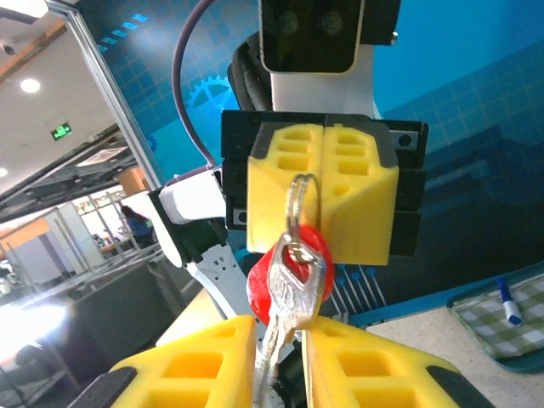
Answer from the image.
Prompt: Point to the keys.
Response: (289, 290)

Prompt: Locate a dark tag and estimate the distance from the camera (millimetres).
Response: I don't see a dark tag.

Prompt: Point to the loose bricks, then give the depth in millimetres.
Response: I don't see any loose bricks in this image.

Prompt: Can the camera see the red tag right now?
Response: yes

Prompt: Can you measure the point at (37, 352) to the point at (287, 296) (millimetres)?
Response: ~3462 mm

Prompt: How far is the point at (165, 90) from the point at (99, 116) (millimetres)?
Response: About 4083 mm, straight-line.

